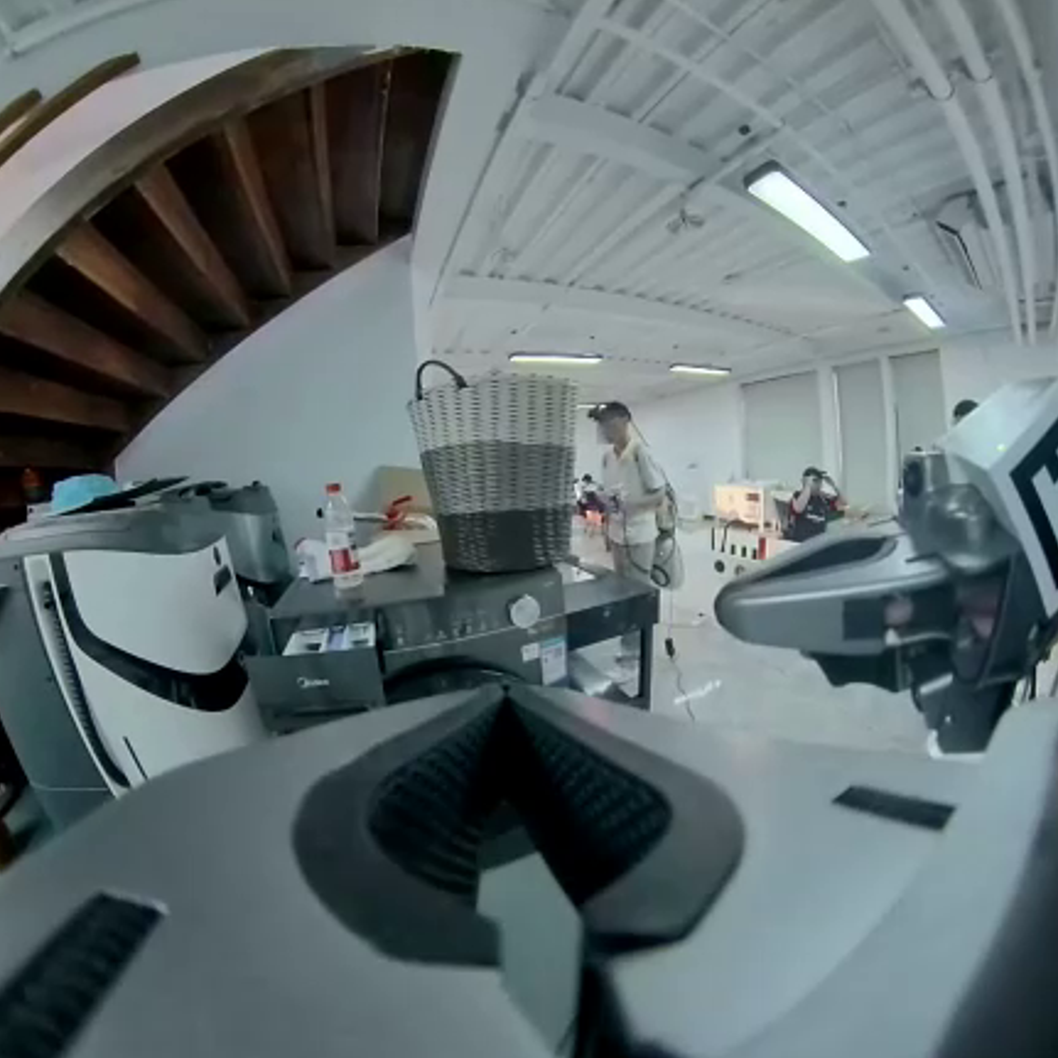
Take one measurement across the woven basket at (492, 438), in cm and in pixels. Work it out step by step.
Physical size ≈ 33.4 cm
Edges: (423, 465), (573, 471)
Size in pixels = √((573 - 423)² + (471 - 465)²) = 150 px
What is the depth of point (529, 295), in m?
2.856
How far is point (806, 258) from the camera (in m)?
2.051
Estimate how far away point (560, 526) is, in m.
0.821
